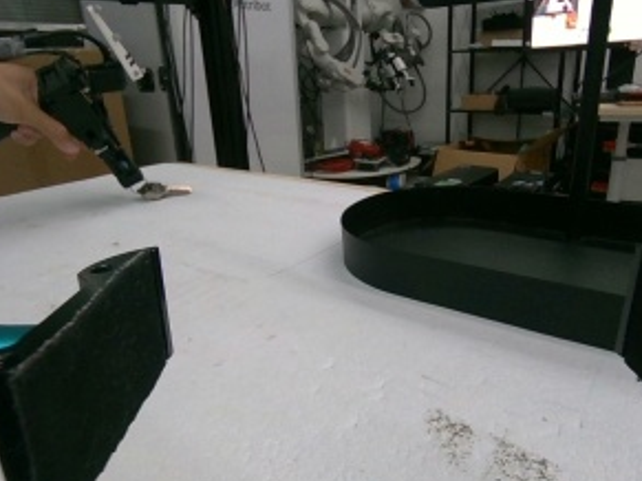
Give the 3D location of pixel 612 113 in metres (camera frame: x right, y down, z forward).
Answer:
(0.738, -0.322, 1.181)

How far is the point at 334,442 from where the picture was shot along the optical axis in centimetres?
18.3

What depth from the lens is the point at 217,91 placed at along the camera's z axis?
1566mm

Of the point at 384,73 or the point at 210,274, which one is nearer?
the point at 210,274

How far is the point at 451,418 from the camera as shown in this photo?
7.45 inches

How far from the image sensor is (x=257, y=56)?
8.490ft

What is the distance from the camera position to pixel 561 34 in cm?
148.5

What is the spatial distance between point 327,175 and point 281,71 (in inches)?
26.02

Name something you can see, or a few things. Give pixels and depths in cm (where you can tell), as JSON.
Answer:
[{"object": "keys", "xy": [164, 188], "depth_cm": 57.8}, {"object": "tray", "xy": [490, 257]}]

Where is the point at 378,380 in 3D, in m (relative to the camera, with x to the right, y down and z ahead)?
(0.026, 0.064, 0.216)

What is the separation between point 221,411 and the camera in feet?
0.671

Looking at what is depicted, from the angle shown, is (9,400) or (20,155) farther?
(20,155)

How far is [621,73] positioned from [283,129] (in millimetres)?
1780

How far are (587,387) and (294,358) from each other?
0.438 feet

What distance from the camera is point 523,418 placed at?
0.186m

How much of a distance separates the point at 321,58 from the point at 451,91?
892mm

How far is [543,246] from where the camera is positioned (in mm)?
347
